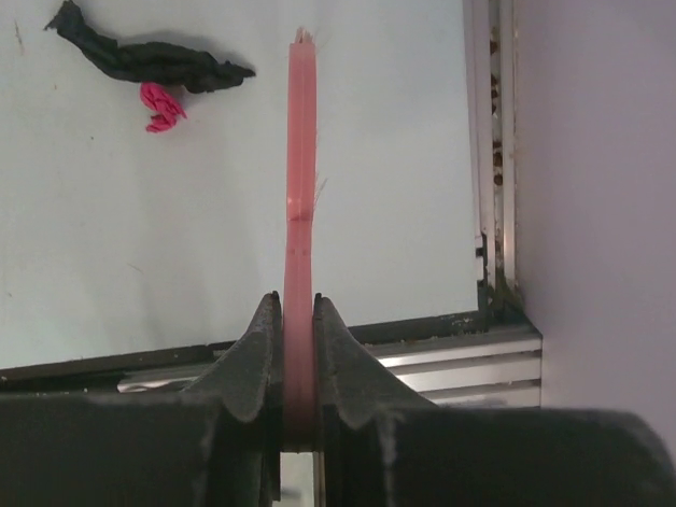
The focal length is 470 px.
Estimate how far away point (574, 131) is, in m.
0.30
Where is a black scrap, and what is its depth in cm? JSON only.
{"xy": [166, 65], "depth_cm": 32.8}
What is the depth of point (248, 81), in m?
0.34
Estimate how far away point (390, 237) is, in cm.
37.4
